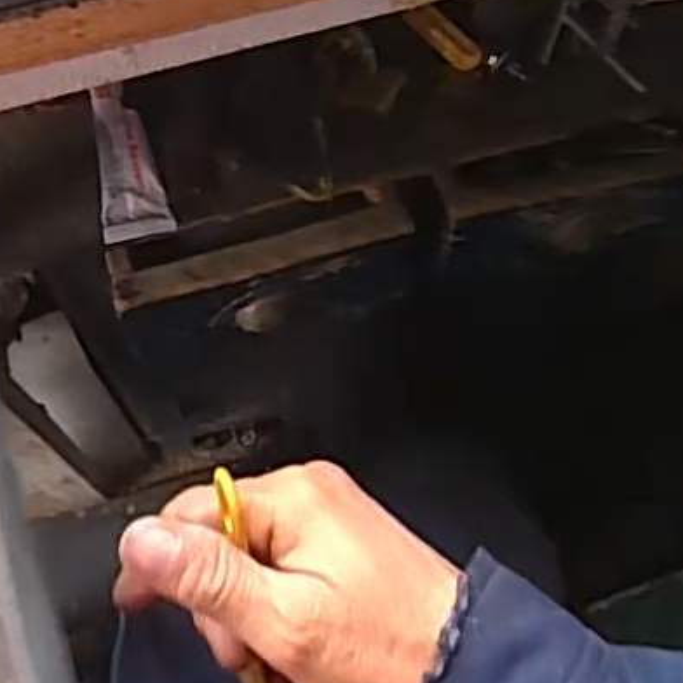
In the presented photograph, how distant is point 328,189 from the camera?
0.584 meters

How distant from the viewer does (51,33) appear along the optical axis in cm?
37.0

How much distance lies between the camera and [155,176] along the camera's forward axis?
574 millimetres

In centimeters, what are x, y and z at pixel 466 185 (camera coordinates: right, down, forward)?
(8.2, -10.5, 67.2)

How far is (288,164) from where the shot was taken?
60.0 centimetres

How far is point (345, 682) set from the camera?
0.337 m

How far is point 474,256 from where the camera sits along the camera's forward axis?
2.303 feet

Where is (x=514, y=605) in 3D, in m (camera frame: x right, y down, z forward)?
(0.055, 0.083, 0.360)

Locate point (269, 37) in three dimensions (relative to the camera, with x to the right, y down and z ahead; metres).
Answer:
(-0.031, -0.131, 0.421)

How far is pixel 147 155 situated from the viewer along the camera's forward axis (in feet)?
1.885

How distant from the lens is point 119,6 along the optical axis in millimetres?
366

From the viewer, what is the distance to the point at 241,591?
0.337 metres
